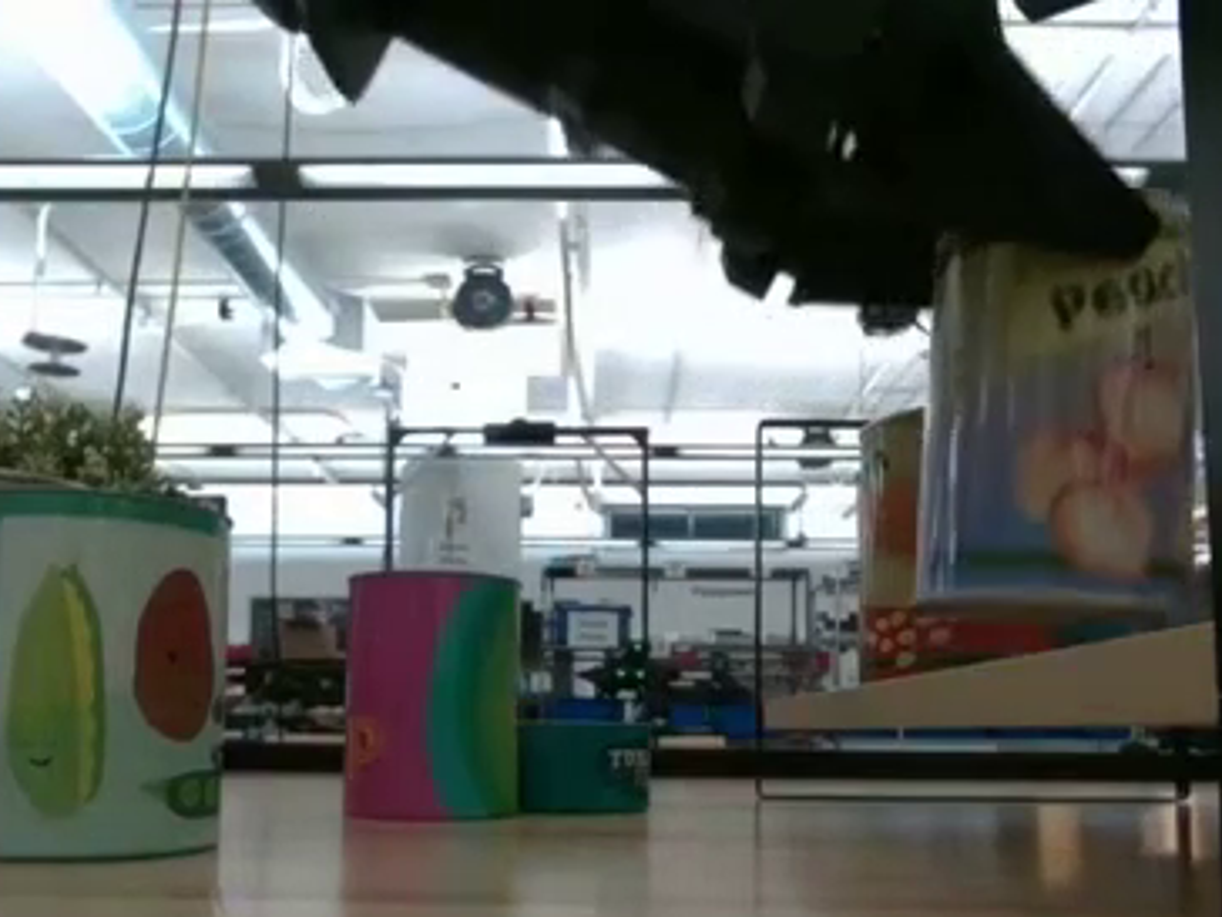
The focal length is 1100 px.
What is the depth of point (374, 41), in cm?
30.5
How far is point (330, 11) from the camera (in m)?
0.282
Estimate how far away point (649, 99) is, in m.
0.276
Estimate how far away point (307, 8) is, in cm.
28.2
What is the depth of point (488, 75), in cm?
29.7
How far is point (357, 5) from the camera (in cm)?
28.7
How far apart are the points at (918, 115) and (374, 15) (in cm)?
15.2
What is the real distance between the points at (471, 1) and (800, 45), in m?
0.114
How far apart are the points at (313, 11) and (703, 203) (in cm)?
11.3
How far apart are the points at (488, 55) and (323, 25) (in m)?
0.042
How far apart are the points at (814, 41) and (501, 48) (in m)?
0.112
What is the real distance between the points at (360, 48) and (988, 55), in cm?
16.6
